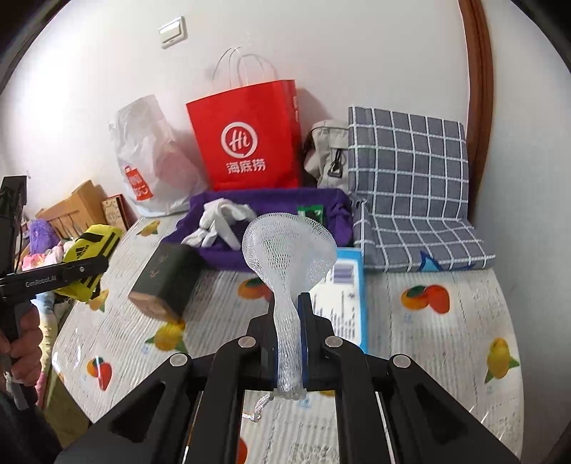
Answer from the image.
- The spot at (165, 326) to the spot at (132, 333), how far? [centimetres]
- 7.4 centimetres
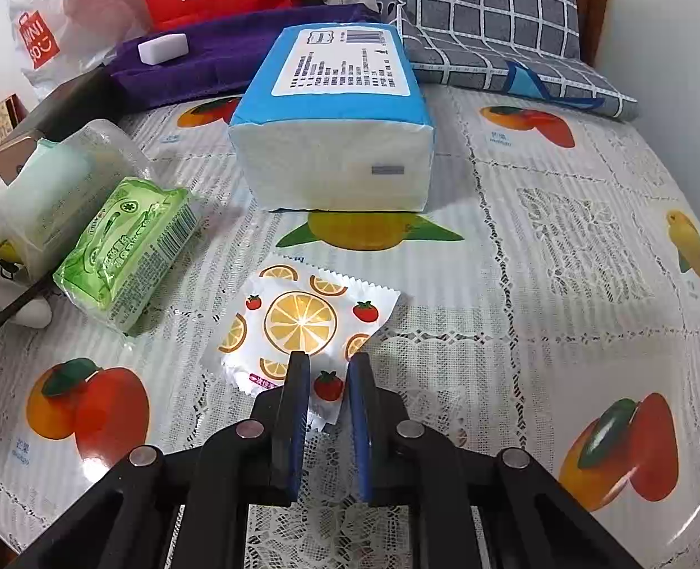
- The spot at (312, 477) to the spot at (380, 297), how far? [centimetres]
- 7.6 centimetres
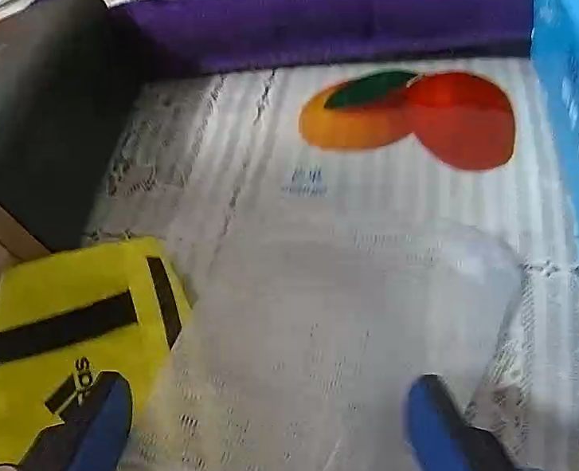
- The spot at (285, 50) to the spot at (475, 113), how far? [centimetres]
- 8.3 centimetres
